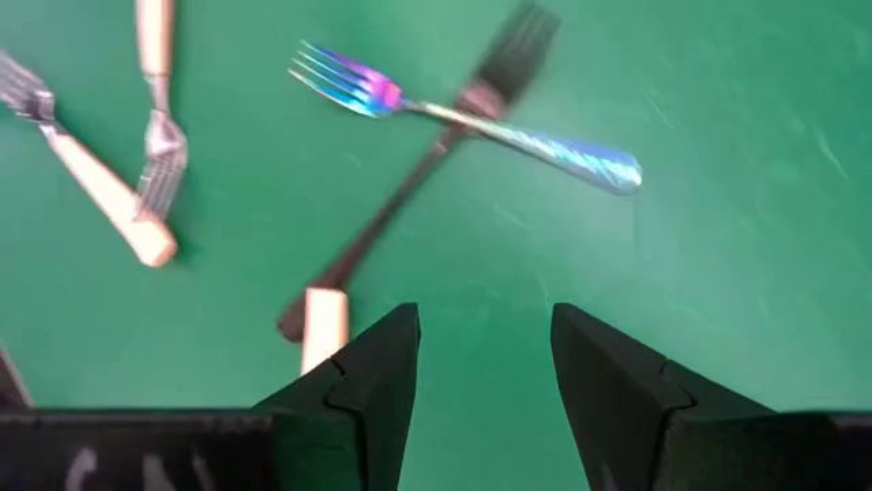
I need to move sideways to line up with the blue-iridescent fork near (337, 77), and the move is 0.069 meters to the left.
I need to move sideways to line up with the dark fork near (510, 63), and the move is 0.025 meters to the right.
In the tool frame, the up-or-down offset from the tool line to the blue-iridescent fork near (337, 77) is 0.059 meters up.
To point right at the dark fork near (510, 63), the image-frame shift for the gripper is up.
